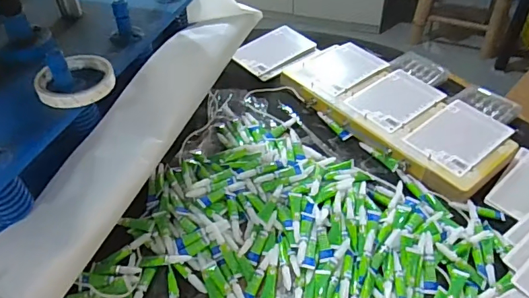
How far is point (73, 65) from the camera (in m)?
0.540
